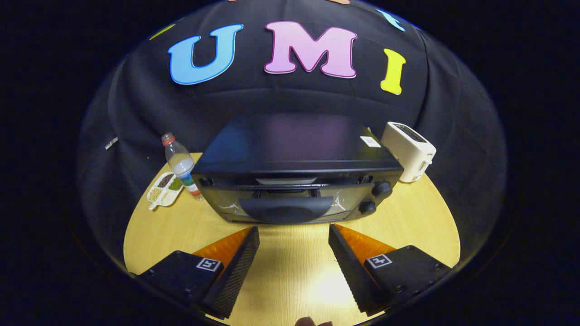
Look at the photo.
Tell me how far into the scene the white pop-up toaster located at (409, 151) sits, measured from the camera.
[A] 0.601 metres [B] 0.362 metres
B
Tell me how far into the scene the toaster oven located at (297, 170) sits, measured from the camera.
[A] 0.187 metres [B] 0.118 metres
A
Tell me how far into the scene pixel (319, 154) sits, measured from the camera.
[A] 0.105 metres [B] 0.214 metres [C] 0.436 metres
B
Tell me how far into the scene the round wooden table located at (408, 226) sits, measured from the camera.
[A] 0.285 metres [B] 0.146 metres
A
